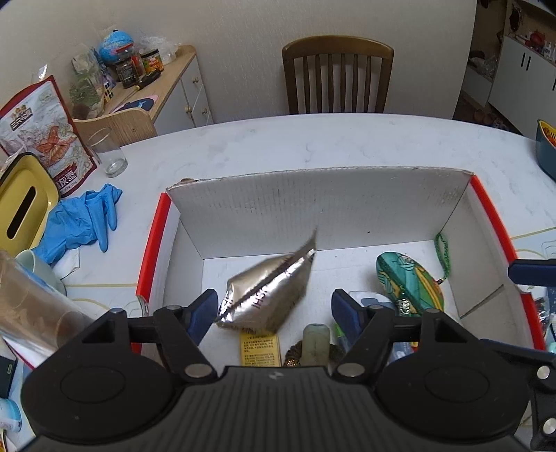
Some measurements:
Prompt: What is the depth value of the spot at 313,34? Reply in plain English.
Response: About 797 mm.

Prompt: What distance is the spot at 425,261 from the camera at? Reply in plain English.
Response: About 256 mm.

Prompt: what is distance of the spot at 353,154 to the camera
Reply in plain English.
Response: Approximately 371 mm.

Prompt: What depth would a depth sensor at the camera report for the spot at 239,233? Reply in plain English.
Response: That's 251 mm.

Prompt: The spot at 100,237 or the spot at 128,82: which one is nearer the camera? Reply in plain English.
Response: It looks like the spot at 100,237 is nearer.

Prompt: Can you estimate how far the spot at 313,34 is from the spot at 172,314? Reply in plain English.
Response: About 1088 mm apart.

Prompt: How much distance separates the camera from the spot at 172,314? Reply in plain English.
Response: Its depth is about 95 mm.

Prompt: Distance, the spot at 353,154 to the spot at 239,233? Reply in plain English.
Response: I'd say 228 mm.

